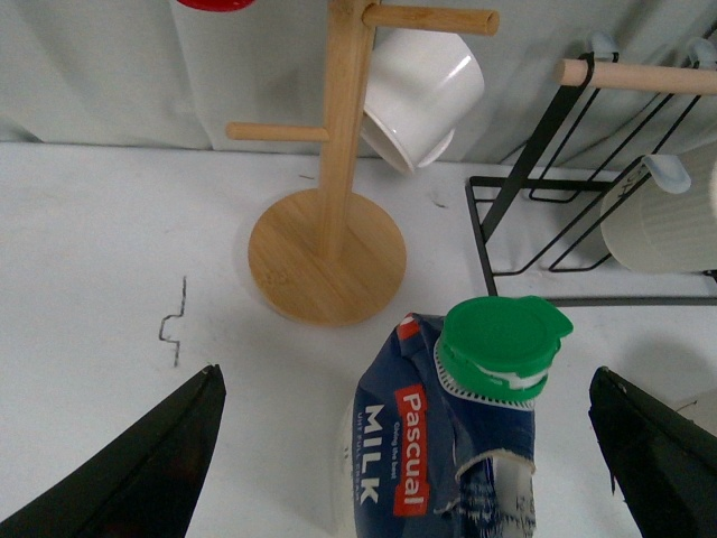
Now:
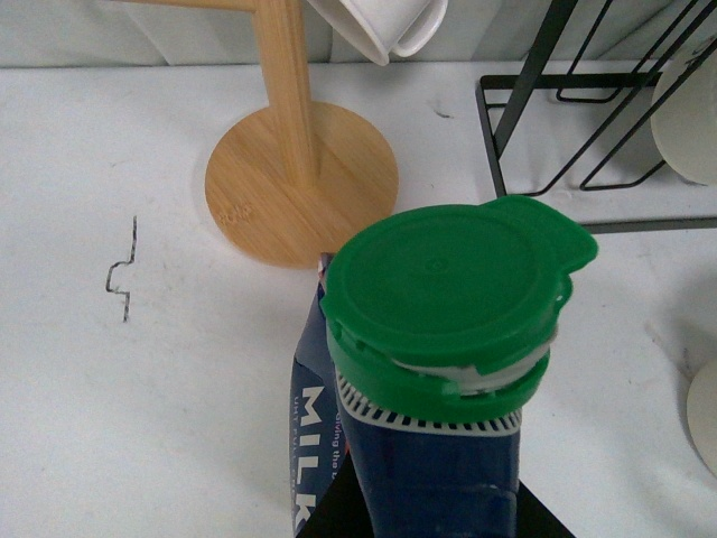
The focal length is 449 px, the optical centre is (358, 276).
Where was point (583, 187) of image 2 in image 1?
[551, 269]
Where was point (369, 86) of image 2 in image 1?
[380, 178]
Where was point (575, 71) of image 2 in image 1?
[545, 176]
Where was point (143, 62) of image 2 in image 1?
[194, 147]
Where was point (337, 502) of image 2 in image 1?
on the gripper
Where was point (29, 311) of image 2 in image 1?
[91, 354]
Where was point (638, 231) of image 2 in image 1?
[593, 306]
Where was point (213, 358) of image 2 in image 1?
[252, 399]
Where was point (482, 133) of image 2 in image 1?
[471, 222]
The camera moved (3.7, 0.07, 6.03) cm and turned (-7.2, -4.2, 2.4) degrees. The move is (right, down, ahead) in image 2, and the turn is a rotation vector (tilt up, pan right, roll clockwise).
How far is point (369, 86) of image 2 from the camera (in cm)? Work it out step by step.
In image 1: (380, 178)
Lens distortion: small
Corrected for the turn = (380, 178) rotated by (7.2, 4.2, -2.4) degrees = (409, 114)
Disparity in x = 409 − 369 = 40 px
Pixels from centre = 409 − 358 = 51 px
Depth = (focal length × move right − pixels from centre × move ahead) ÷ disparity = (449 × 3.7 − 51 × 6.03) ÷ 40 = (1661.3 − 307.53) ÷ 40 = 1353.77 ÷ 40 = 33.8 cm
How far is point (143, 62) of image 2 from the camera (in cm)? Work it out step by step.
In image 1: (194, 147)
Lens distortion: small
Corrected for the turn = (194, 147) rotated by (7.2, 4.2, -2.4) degrees = (218, 94)
Disparity in x = 218 − 143 = 75 px
Pixels from centre = 218 − 358 = -140 px
Depth = (focal length × move right − pixels from centre × move ahead) ÷ disparity = (449 × 3.7 − (-140) × 6.03) ÷ 75 = (1661.3 − (-844.2)) ÷ 75 = 2505.5 ÷ 75 = 33.4 cm
